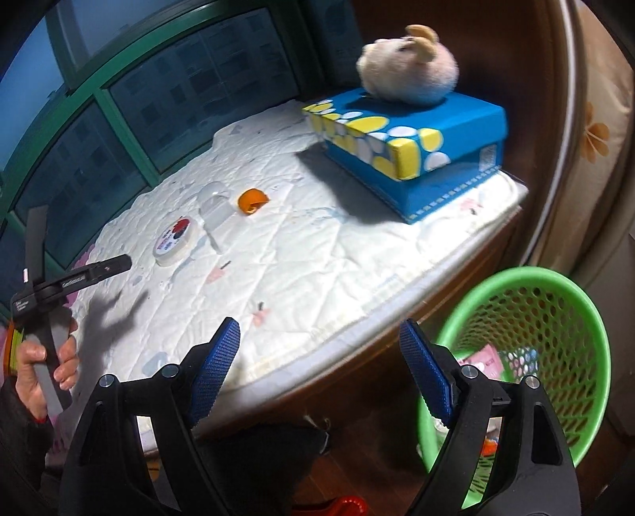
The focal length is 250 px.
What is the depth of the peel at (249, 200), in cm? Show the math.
Actual span ≈ 4.1 cm
Edge pixels: (239, 209), (263, 191)
Span in pixels = √((263 - 239)² + (209 - 191)²) = 30 px
Distance = focal length · actual span / span in pixels = 250 · 4.1 / 30 = 34.2 cm
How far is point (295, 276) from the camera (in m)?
0.229
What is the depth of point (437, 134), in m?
0.160
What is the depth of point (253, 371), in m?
0.180
